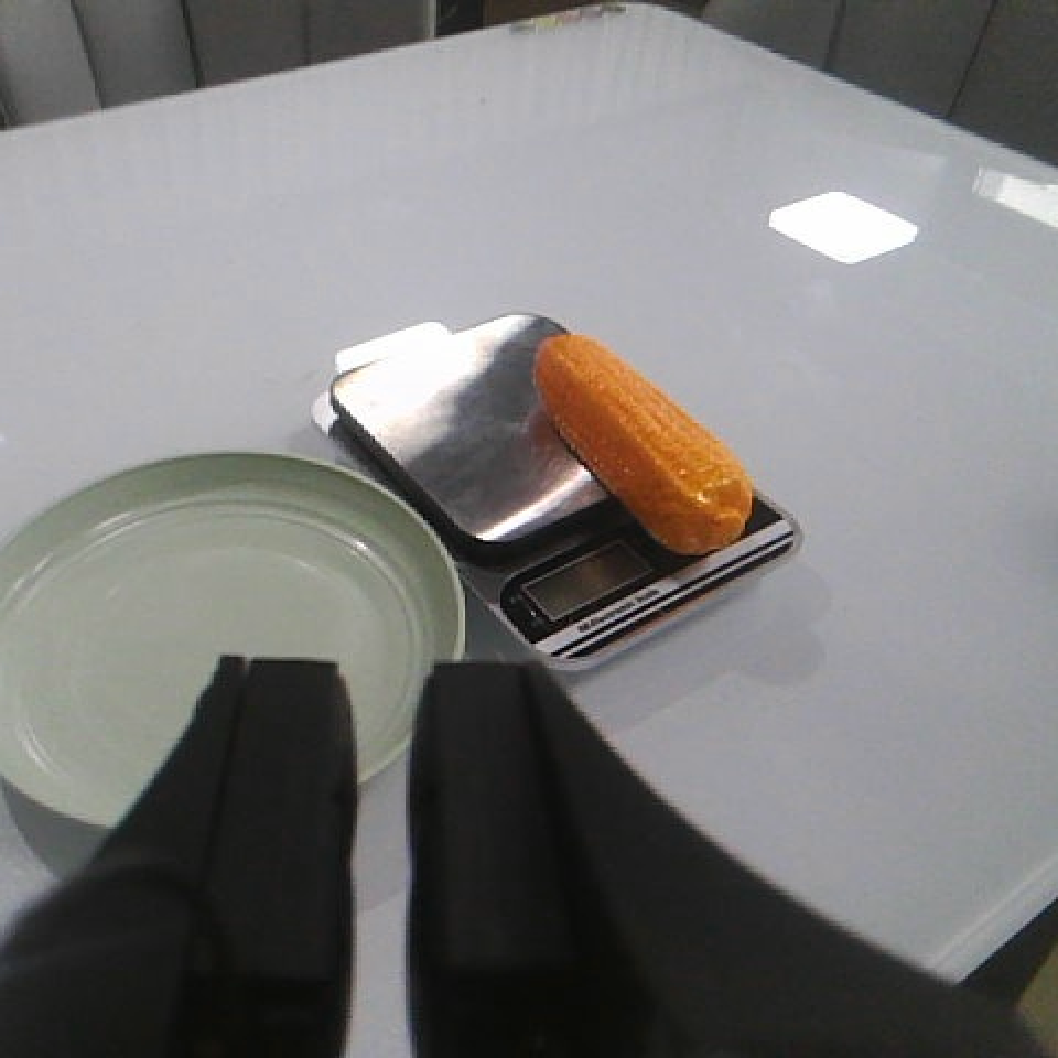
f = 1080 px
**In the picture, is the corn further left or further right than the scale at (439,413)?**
Right.

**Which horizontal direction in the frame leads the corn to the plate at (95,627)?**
Left.

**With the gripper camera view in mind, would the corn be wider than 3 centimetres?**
Yes.

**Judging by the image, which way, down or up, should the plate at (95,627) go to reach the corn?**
Up.

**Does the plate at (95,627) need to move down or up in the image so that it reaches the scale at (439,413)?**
Up.

